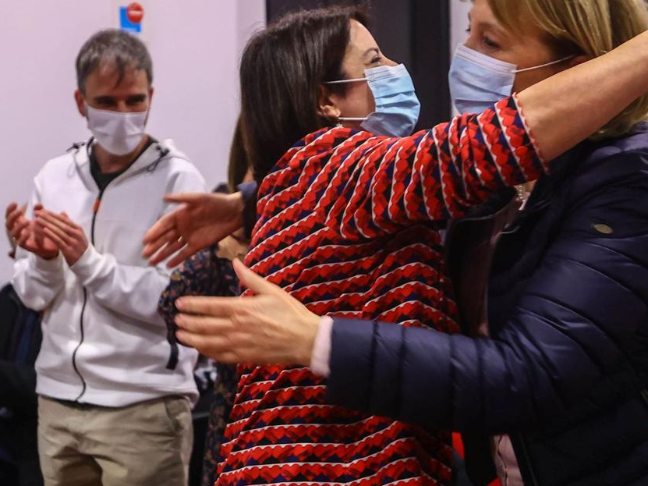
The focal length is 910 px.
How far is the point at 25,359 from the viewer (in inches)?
134

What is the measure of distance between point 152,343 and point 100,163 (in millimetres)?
605

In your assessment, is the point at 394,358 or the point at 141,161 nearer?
the point at 394,358

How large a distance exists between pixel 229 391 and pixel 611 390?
4.43ft

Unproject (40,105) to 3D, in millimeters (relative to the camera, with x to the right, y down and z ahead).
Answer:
(-1200, -583, 3955)

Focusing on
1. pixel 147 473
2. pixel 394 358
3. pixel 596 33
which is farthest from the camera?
pixel 147 473

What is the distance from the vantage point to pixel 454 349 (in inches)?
39.9

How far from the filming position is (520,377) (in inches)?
39.6

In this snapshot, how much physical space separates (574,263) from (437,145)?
21cm

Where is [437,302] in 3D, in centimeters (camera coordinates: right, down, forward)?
(15, 8, 118)

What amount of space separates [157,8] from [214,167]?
2.47 ft

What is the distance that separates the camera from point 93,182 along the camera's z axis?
9.30ft

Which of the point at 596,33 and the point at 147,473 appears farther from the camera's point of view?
the point at 147,473

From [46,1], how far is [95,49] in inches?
50.6

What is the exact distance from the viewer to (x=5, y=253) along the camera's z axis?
394 cm

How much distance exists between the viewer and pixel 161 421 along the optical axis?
273cm

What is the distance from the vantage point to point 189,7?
422cm

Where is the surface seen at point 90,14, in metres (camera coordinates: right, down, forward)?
(-1.01, -0.99, 4.03)

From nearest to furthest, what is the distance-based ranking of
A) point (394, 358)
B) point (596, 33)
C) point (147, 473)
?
1. point (394, 358)
2. point (596, 33)
3. point (147, 473)

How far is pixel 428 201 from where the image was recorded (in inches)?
39.9

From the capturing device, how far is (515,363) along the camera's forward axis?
101 centimetres

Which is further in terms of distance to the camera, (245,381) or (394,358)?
(245,381)

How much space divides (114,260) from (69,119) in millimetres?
1593
